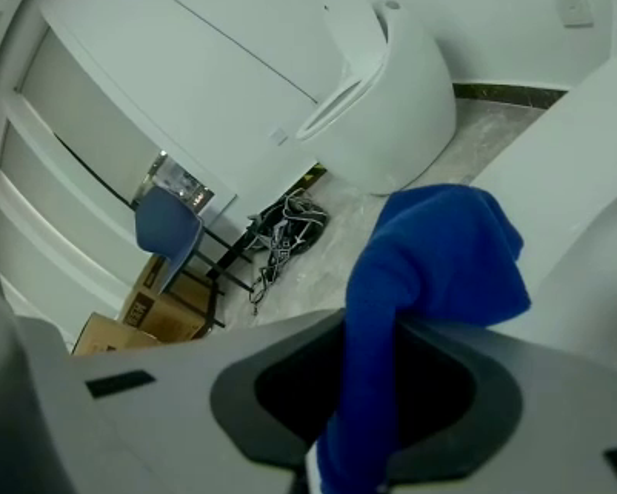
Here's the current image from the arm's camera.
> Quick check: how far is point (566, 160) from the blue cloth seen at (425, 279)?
13.4 cm
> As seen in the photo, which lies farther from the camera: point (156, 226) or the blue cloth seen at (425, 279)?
Point (156, 226)
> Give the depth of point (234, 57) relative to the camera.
113.6 cm
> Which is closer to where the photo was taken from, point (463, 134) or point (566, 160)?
Point (566, 160)
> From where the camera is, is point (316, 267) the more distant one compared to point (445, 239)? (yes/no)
Yes
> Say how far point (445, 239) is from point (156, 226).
173.8 cm
